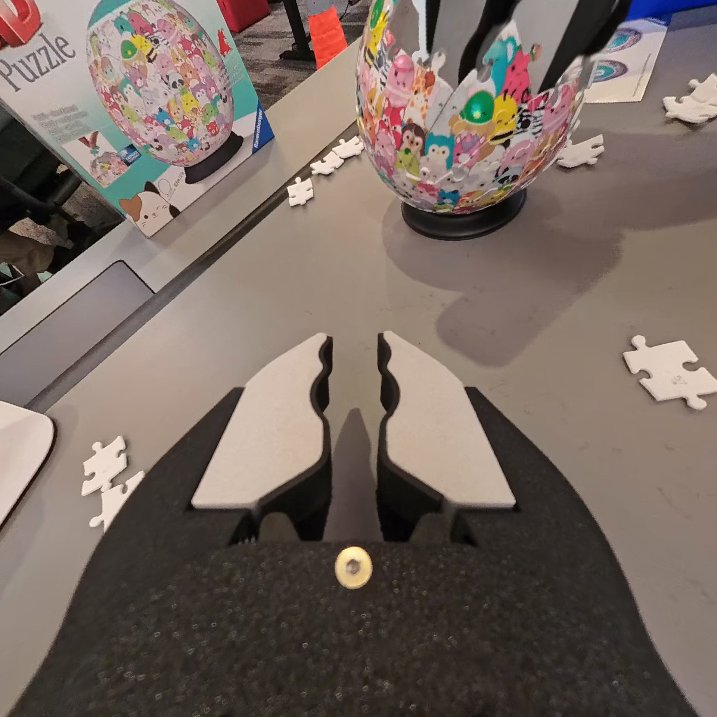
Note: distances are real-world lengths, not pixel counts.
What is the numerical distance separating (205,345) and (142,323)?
0.260 ft

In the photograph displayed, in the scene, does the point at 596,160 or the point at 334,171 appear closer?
the point at 596,160

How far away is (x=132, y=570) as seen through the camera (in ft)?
0.171

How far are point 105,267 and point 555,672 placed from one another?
1.400 feet

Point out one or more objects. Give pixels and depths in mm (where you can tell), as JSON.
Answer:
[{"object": "partly built puzzle ball", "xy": [465, 136], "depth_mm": 142}, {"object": "puzzle box", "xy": [155, 108], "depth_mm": 274}, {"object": "black ring stand", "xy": [462, 221]}, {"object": "grey table", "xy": [349, 279], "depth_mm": 226}, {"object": "printed sheet", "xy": [628, 58], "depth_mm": 265}]

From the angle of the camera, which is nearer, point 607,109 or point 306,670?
point 306,670

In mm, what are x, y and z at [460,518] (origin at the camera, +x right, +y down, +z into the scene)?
(21, 33, 62)

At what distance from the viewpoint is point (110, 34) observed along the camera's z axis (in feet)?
0.768

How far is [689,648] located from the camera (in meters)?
0.105

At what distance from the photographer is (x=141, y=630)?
4.3 cm

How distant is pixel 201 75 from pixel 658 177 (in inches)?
15.26

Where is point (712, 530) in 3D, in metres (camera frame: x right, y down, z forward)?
(0.137, 0.067, 0.117)

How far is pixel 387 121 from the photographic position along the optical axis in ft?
0.503

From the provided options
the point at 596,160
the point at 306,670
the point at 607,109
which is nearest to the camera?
the point at 306,670

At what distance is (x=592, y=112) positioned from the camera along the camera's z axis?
0.800 ft

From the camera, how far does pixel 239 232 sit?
288 mm

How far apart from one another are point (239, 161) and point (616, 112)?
1.180ft

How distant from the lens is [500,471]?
0.225 feet
